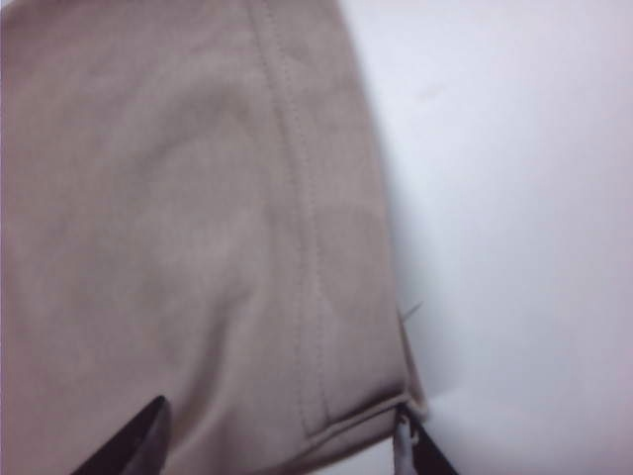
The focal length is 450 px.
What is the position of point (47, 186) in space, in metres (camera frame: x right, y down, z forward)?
(-0.097, -0.018, 0.161)

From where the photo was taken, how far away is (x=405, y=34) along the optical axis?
125 millimetres

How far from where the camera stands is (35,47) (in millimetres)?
165

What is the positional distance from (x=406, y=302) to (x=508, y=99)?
0.06 m

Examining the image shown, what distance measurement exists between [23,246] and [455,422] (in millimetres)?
155

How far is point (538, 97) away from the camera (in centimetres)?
11.2

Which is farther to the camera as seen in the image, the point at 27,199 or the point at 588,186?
the point at 27,199

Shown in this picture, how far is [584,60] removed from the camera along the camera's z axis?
0.11m

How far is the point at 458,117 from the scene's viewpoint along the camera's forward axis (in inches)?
4.65

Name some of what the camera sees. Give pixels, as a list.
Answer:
- T-shirt [157, 218]

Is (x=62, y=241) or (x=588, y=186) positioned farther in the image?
(x=62, y=241)

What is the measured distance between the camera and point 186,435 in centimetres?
12.7

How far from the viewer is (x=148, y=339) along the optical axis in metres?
0.14

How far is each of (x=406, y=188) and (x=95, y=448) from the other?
0.13 m

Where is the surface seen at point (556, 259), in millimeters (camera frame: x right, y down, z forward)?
(56, 6, 107)

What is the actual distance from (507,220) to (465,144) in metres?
0.02

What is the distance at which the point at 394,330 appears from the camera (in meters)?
0.12

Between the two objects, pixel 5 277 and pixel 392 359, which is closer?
pixel 392 359
